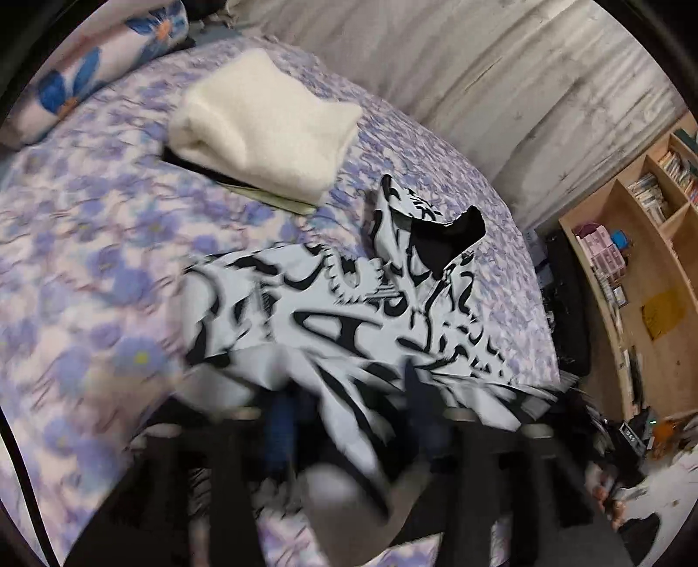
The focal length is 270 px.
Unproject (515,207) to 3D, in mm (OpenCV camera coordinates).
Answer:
(886, -467, 1160)

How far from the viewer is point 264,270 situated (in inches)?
11.45

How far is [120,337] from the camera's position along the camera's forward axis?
180 millimetres

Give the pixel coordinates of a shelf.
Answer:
(645, 244)

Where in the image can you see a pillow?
[100,65]

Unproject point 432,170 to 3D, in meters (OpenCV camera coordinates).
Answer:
(0.268, -0.393, 0.749)

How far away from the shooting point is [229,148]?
292mm

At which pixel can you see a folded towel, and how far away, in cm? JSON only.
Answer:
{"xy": [261, 130], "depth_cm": 30.6}

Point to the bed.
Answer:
(87,244)

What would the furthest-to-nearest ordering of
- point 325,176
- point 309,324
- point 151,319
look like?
point 325,176 → point 309,324 → point 151,319

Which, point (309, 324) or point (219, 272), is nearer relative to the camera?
point (219, 272)

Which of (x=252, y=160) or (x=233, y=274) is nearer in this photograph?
(x=233, y=274)

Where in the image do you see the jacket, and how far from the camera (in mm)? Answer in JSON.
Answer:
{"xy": [349, 314], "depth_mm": 326}

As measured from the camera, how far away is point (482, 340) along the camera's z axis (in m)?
0.49

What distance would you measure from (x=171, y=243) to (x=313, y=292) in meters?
0.18

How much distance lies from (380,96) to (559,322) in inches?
53.15

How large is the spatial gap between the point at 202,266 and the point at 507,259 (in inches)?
34.63

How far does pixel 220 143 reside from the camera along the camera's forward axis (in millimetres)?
284

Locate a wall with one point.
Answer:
[480, 78]

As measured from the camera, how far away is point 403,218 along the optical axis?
1.479ft

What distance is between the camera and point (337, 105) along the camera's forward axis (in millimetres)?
409

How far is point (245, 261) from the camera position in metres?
0.28

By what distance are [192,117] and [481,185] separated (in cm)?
113.0
